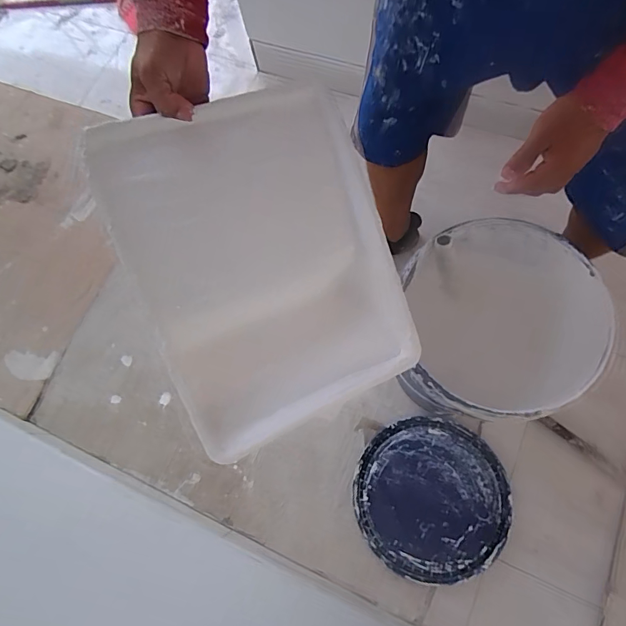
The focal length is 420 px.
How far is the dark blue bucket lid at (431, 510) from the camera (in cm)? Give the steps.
Opposite edges: (429, 417), (430, 585)
Real span ~ 35.0 cm
Apparent span = sqrt((430 - 429)**2 + (585 - 417)**2) = 168 px
Depth = focal length * real span / apparent span = 420 * 35.0 / 168 = 87.5 cm
